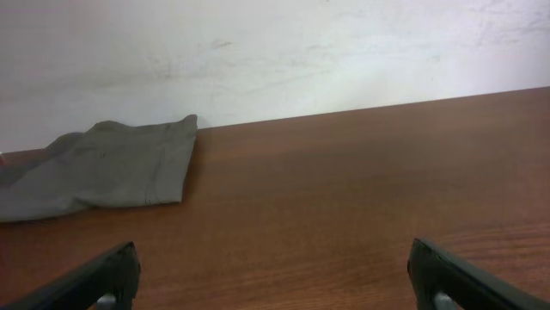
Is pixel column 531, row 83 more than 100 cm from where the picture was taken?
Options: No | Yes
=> No
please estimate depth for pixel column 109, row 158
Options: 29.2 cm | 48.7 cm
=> 48.7 cm
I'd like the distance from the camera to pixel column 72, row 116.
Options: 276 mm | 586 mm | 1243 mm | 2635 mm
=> 586 mm
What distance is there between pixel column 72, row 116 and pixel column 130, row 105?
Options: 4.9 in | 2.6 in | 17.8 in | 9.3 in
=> 4.9 in
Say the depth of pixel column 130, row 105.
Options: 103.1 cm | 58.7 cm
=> 58.7 cm
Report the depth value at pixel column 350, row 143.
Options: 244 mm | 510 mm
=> 510 mm
